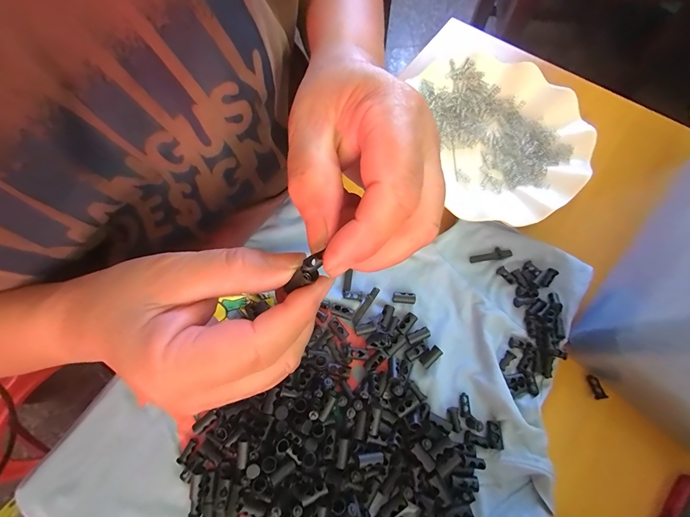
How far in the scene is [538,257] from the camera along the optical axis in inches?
10.66

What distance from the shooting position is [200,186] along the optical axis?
0.20m

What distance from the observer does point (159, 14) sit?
14.5 centimetres

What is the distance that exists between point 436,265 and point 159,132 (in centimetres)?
22.0

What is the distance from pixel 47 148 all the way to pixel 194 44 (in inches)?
3.47

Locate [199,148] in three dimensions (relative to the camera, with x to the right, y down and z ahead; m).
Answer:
(-0.088, -0.067, 0.191)

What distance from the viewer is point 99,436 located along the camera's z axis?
23.0cm

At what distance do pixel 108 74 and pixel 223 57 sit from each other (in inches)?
2.23

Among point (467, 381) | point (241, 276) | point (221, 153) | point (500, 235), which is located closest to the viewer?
point (241, 276)

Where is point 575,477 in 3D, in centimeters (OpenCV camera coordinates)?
(18.8, 17.9, 25.7)

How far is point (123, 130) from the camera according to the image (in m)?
0.17

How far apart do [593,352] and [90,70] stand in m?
0.35

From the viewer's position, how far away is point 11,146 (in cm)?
14.6

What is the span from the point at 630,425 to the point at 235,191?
0.34m

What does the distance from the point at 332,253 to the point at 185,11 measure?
0.448 feet

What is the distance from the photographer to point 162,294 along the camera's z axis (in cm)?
13.1

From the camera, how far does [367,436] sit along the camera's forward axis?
0.719 ft

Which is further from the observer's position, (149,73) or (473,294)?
(473,294)

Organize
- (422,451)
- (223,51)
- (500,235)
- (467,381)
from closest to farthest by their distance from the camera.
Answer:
1. (223,51)
2. (422,451)
3. (467,381)
4. (500,235)

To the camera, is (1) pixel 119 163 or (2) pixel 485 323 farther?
(2) pixel 485 323

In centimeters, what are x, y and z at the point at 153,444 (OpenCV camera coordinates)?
(-14.0, 13.6, 23.1)

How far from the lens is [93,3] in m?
0.14

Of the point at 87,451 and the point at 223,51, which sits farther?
the point at 87,451
